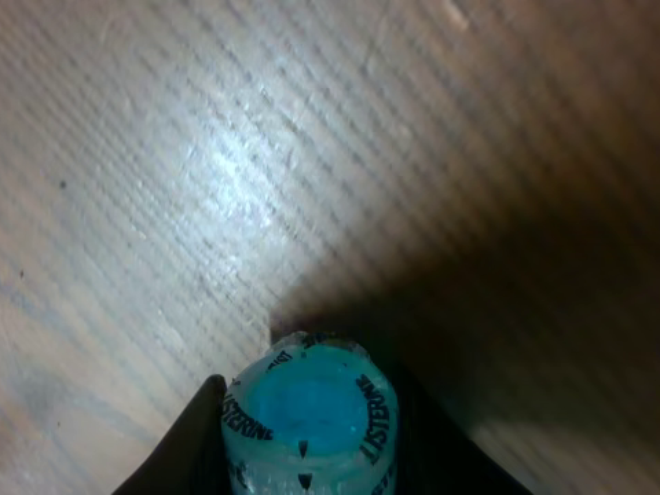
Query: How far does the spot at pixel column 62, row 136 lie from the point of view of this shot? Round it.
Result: Looking through the camera, the spot at pixel column 62, row 136 is about 4 inches away.
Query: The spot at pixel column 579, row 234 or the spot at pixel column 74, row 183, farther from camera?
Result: Between the spot at pixel column 579, row 234 and the spot at pixel column 74, row 183, the greater distance from the camera belongs to the spot at pixel column 74, row 183.
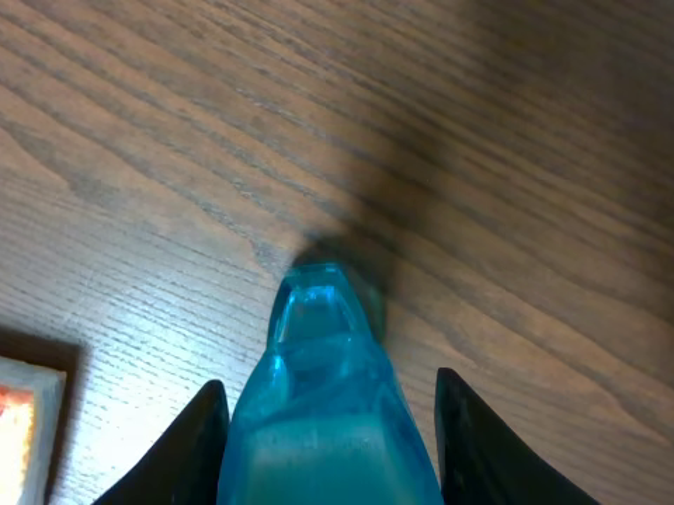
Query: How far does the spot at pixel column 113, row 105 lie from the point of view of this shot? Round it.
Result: Looking through the camera, the spot at pixel column 113, row 105 is about 7 inches away.
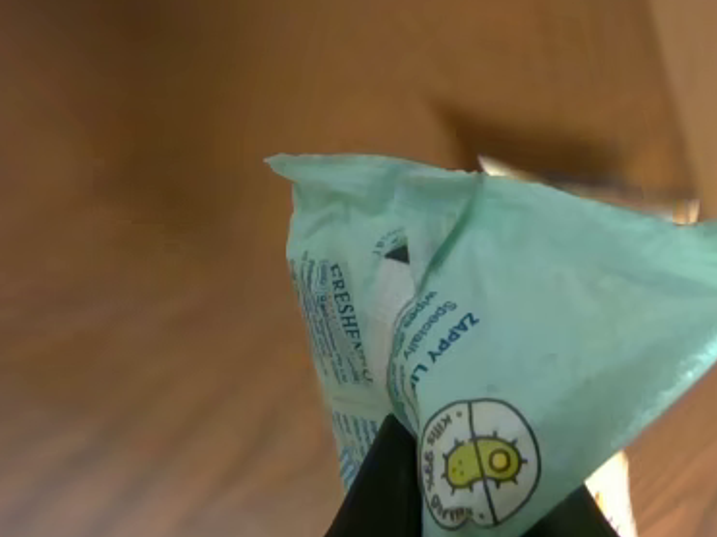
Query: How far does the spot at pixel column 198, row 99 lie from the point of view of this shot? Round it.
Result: Looking through the camera, the spot at pixel column 198, row 99 is about 9 inches away.
